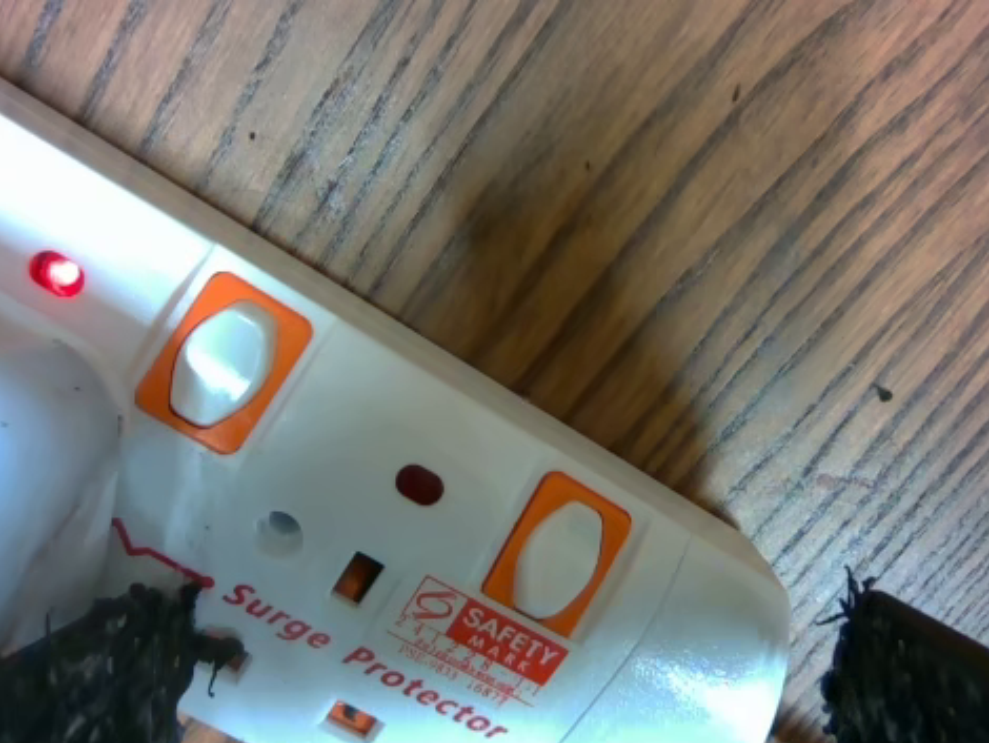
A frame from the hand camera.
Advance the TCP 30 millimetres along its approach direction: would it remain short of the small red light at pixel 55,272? no
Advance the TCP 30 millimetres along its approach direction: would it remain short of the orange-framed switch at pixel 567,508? no
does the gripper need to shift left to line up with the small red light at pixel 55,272 yes
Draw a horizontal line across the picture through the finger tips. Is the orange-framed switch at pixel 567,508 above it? yes
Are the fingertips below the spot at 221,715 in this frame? no
